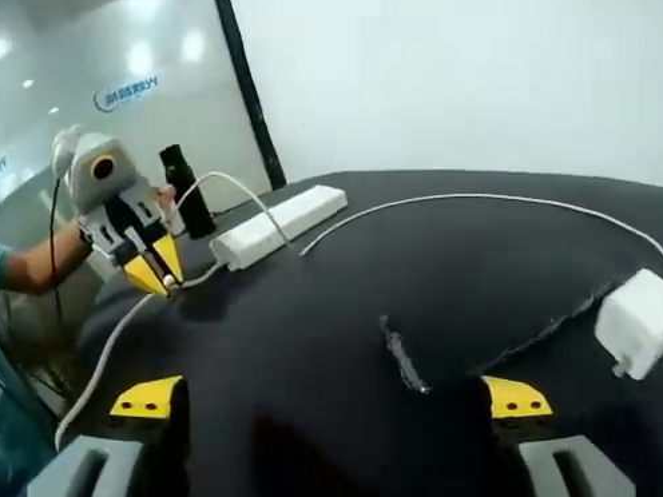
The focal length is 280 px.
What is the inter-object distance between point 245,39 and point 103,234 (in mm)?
945

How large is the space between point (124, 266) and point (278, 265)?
0.168m

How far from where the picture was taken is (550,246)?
189 millimetres

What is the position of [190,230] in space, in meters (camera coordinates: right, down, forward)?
(-0.310, -0.040, 0.566)

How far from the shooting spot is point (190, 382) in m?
0.168

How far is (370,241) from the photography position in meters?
0.304

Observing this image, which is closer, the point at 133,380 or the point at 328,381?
the point at 328,381

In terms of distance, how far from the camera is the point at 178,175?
51.7 cm

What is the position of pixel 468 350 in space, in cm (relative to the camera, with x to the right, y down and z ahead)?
(7.5, 5.6, 13.4)

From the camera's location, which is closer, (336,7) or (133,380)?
(133,380)

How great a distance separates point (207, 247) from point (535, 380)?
1.648ft

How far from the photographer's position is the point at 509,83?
32.9 centimetres

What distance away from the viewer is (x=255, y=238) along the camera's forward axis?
0.344 m

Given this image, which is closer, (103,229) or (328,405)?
(328,405)

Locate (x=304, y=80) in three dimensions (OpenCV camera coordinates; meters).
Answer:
(-0.079, -0.472, 0.693)

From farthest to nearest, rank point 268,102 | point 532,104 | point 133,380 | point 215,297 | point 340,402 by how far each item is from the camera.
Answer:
point 268,102 → point 532,104 → point 215,297 → point 133,380 → point 340,402

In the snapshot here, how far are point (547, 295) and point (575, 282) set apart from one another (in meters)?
0.030

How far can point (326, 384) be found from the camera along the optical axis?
145 mm

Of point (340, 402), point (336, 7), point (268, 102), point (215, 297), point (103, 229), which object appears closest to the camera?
point (340, 402)

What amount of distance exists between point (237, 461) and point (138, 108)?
1.022m

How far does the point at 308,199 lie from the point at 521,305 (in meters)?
0.340

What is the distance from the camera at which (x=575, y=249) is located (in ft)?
0.560

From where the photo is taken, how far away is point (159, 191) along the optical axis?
282mm
